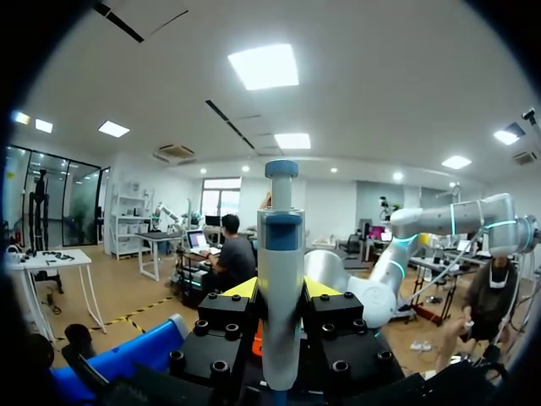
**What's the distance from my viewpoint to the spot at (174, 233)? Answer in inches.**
That's 122.6 in.

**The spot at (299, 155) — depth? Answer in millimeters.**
3809 mm from the camera.

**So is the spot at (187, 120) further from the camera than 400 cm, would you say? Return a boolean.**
False

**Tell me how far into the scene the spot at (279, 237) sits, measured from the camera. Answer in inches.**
3.7 in from the camera.

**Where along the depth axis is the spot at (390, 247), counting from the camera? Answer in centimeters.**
It's 49.7 cm away.

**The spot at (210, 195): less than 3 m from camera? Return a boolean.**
False

